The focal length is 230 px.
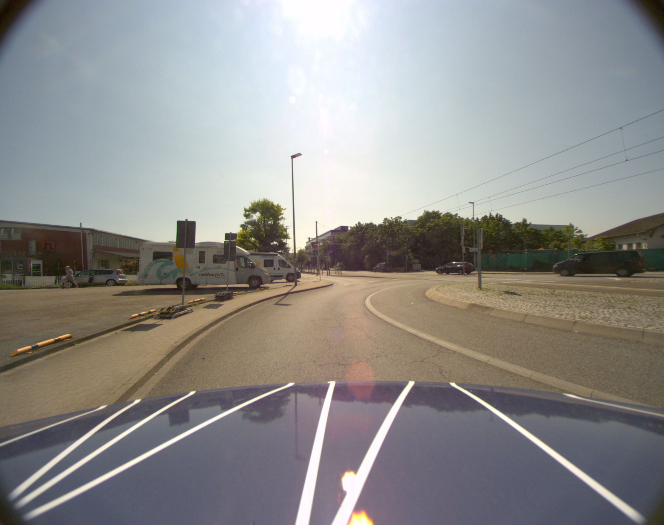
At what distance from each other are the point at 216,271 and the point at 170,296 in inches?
101

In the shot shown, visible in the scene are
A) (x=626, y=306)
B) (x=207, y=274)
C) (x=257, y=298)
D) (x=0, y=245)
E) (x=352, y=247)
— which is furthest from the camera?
(x=352, y=247)

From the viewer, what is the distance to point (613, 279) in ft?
48.4

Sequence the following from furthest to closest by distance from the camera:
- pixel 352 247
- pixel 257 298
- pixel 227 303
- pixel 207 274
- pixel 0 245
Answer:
1. pixel 352 247
2. pixel 0 245
3. pixel 207 274
4. pixel 257 298
5. pixel 227 303

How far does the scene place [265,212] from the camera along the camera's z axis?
41.1 metres

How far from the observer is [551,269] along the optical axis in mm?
25299

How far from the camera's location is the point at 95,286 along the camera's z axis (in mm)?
19266

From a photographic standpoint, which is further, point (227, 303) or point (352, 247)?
point (352, 247)

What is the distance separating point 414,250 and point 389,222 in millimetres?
8079

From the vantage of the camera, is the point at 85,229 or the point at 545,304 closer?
the point at 545,304

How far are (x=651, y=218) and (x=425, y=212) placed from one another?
29.5 metres

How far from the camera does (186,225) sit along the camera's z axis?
24.7 ft

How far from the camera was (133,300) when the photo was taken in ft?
33.4

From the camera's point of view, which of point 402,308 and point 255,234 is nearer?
point 402,308

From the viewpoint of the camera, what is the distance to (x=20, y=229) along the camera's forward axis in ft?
105

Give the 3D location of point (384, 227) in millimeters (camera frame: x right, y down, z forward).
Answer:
(10505, -7615, 47474)

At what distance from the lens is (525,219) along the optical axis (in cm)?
5513

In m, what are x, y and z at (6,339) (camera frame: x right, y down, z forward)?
(-6.53, 1.49, 4.65)

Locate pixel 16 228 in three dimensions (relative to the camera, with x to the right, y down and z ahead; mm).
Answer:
(-43215, -4933, 31775)

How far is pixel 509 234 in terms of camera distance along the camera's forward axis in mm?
49792

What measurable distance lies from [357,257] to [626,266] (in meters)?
49.3

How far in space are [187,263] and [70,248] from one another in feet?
118

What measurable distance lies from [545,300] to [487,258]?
26.1 m
